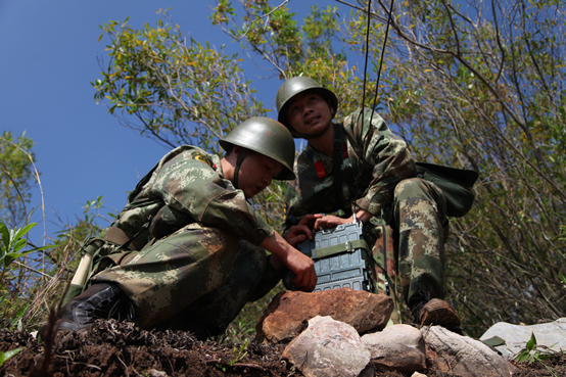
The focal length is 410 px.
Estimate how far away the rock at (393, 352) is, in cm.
183.6
